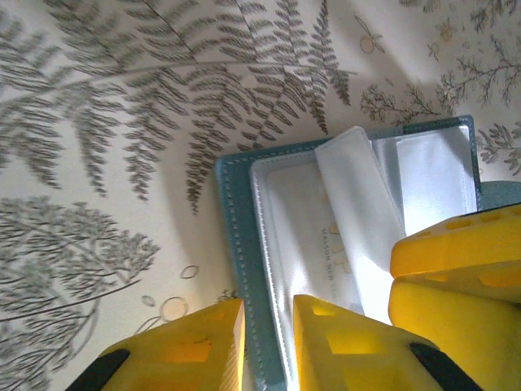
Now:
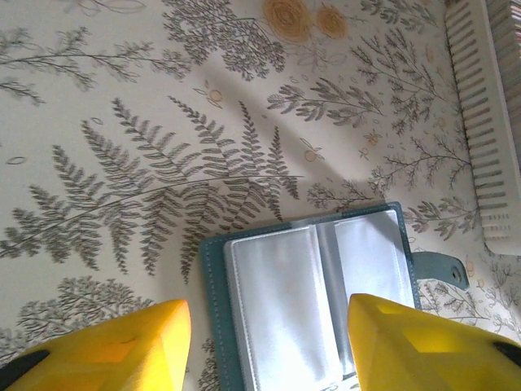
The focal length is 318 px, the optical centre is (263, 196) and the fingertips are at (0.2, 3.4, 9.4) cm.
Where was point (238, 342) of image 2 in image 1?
[272, 307]
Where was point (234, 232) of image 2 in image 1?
[263, 146]
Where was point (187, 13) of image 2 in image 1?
out of view
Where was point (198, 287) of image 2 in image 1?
[211, 219]
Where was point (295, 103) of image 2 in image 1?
out of view
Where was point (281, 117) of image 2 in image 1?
out of view
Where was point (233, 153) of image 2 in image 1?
[262, 26]
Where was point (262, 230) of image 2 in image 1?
[301, 147]
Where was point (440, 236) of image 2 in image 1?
[510, 170]
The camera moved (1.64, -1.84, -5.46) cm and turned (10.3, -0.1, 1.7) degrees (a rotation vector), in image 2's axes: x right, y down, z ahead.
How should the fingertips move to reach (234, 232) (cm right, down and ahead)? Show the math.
Match in image 1: (263, 146)
Lens distortion: small
Without the rotation = (263, 146) rotated by (-10.3, 0.1, -1.7) degrees = (263, 204)
Parallax in x = 263 - 234 = 29 px
Pixels from centre = 263 - 263 = 0 px
Depth = (focal length * move right - pixels from centre * move ahead) / parallax = (318 * 1.64 - 0 * (-5.46)) / 29 = (521.52 - 0) / 29 = 521.52 / 29 = 18.0 cm
Right of the camera = (x - centre x) * depth / focal length = (234 - 263) * 18.0 / 318 = -1.6 cm
Down from the camera = (y - centre y) * depth / focal length = (232 - 196) * 18.0 / 318 = 2.0 cm
From the fingertips = (right, down, depth) - fingertips = (-1.6, 2.0, 18.0) - (0.2, 3.4, 9.4) = (-1.8, -1.4, 8.6) cm
Between the fingers? no
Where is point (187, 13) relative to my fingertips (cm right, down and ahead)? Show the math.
Match in image 1: out of view, so can't triangulate
Depth ≈ 19.1 cm
Right of the camera = (x - centre x) * depth / focal length = (187 - 263) * 19.1 / 318 = -4.6 cm
Down from the camera = (y - centre y) * depth / focal length = (13 - 196) * 19.1 / 318 = -11.0 cm
From the fingertips = (right, down, depth) - fingertips = (-4.6, -11.0, 19.1) - (0.2, 3.4, 9.4) = (-4.8, -14.4, 9.7) cm
Between the fingers? no
